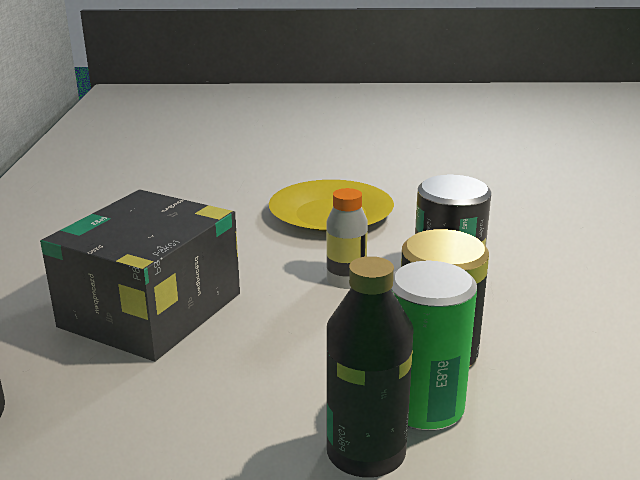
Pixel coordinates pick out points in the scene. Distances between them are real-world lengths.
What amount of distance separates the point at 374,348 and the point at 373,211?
46.7 centimetres

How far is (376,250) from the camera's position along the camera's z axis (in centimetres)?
88.3

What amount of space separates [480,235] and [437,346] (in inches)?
9.02

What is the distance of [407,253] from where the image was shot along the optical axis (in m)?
0.641

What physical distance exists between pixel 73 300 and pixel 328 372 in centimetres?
29.1

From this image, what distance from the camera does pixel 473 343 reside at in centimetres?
66.2

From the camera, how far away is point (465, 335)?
56.9 centimetres

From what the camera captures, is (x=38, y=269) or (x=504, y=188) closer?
(x=38, y=269)

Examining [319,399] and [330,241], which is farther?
[330,241]

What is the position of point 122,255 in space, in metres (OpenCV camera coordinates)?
(-0.174, 0.014, 0.667)

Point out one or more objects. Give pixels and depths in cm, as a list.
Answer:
- can (437, 339): 55.9 cm
- box (142, 271): 64.5 cm

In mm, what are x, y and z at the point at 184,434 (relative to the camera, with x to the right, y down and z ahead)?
(-107, 154, 600)

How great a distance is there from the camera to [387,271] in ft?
1.663

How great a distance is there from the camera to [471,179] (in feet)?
2.576

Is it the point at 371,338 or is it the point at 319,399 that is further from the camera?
the point at 319,399

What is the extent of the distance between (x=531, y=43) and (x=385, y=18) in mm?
298

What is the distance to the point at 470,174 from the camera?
1.097 meters

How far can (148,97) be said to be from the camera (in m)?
1.466
